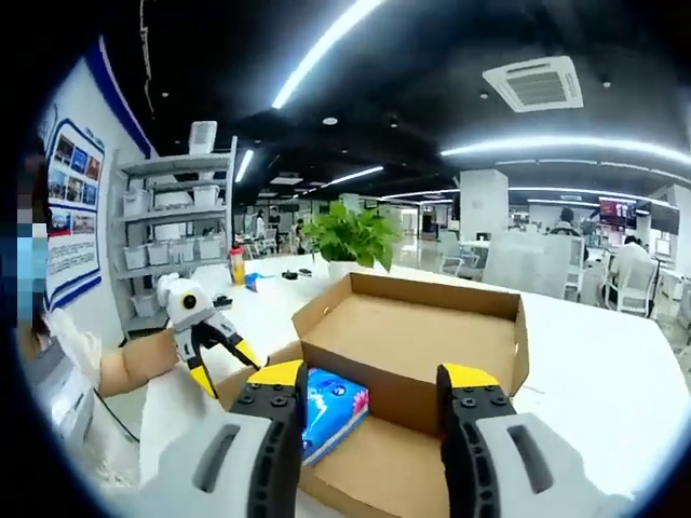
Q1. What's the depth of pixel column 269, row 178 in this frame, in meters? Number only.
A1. 4.977

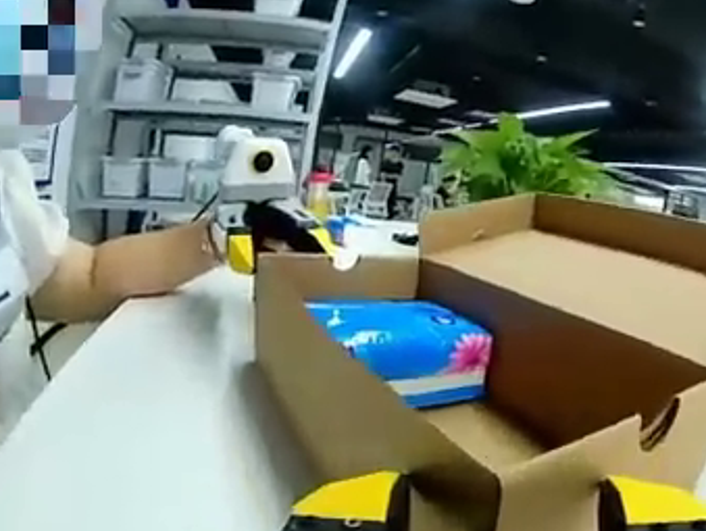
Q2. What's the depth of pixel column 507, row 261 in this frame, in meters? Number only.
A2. 0.379

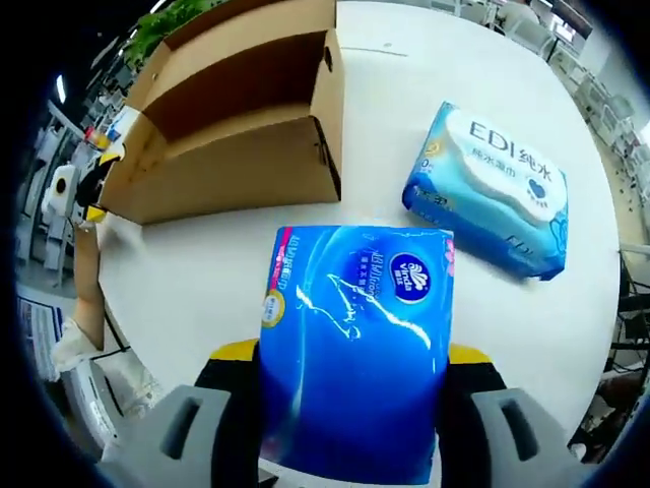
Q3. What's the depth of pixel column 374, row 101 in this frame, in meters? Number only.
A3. 0.197

